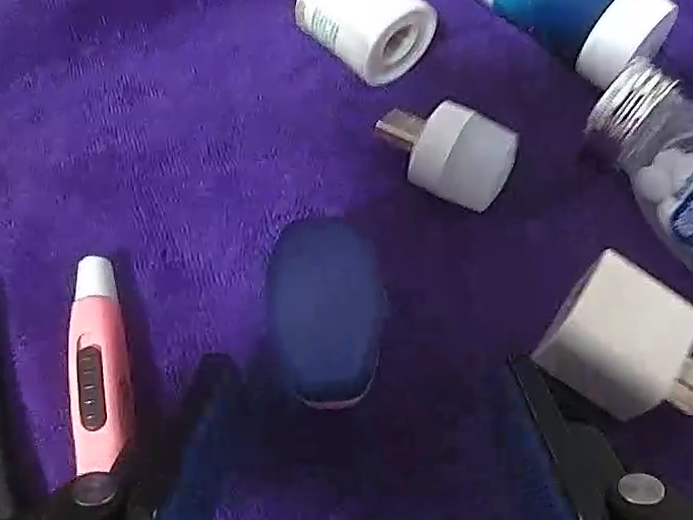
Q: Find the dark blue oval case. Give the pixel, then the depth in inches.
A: (324,326), 4.4 inches
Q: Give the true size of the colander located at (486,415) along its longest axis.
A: I'd need a view that shows the colander, and this one doesn't.
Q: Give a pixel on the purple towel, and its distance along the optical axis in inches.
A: (174,115), 6.9 inches
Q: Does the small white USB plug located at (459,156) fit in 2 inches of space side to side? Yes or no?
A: yes
